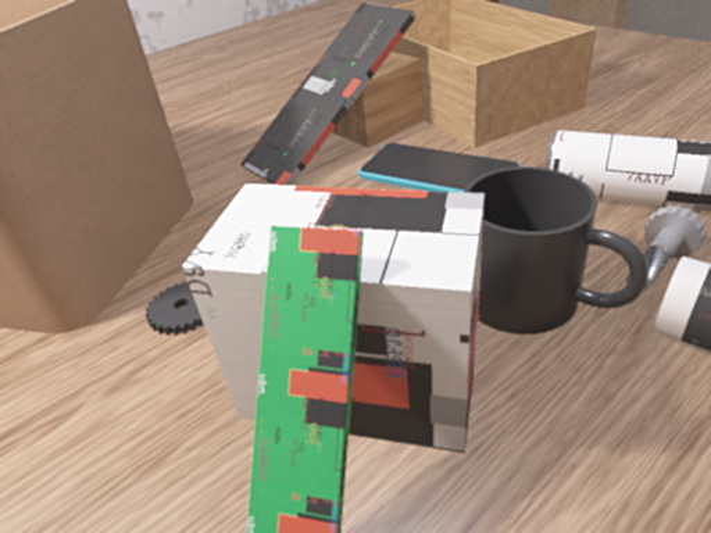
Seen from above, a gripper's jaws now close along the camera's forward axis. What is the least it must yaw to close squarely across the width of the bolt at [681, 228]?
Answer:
48 deg
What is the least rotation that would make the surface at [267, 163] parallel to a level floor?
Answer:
32 deg
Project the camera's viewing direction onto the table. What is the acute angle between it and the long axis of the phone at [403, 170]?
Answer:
56 deg
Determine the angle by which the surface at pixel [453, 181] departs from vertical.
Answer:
89 deg
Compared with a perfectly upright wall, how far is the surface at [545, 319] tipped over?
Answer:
0 deg
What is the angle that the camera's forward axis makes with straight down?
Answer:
52 deg
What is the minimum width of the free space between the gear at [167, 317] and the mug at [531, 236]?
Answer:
7 in
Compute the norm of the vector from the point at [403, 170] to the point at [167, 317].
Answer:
10 in
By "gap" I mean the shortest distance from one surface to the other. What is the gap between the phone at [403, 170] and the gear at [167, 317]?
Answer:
8 in
